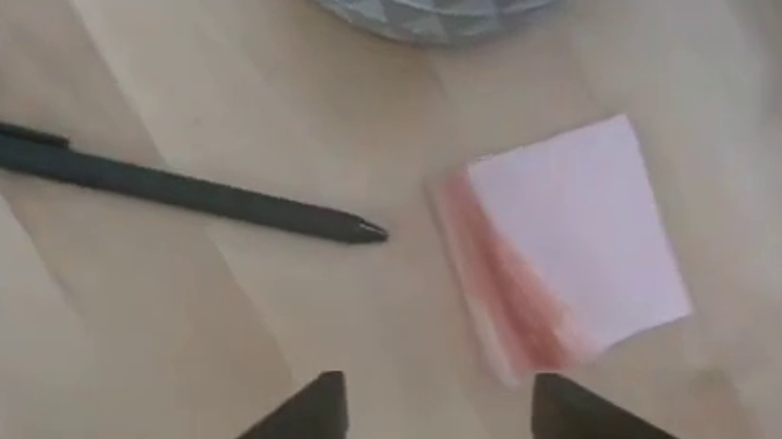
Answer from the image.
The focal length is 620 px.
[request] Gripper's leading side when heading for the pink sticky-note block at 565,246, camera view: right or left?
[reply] Right
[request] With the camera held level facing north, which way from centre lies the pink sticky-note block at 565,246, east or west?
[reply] East
